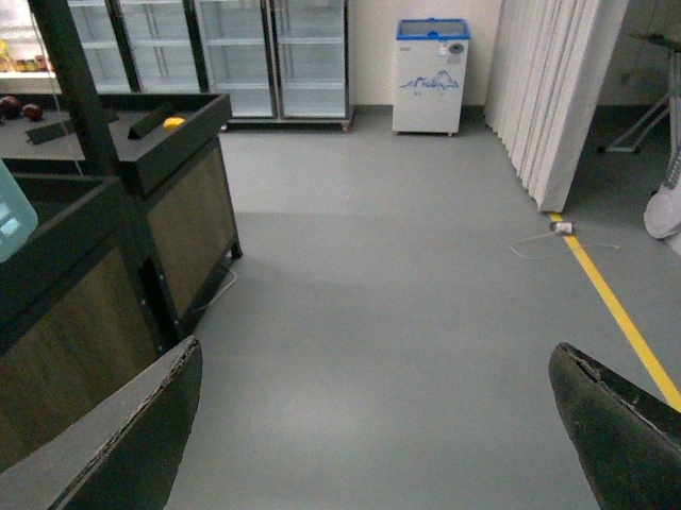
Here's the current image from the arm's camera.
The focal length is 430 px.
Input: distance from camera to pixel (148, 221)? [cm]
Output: 111.6cm.
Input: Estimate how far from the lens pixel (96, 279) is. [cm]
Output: 92.6cm.
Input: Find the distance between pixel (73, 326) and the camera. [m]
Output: 0.861m.
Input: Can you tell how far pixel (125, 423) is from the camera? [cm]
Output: 7.0cm.
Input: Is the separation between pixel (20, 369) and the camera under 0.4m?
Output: No.
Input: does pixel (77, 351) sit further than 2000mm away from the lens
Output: No.
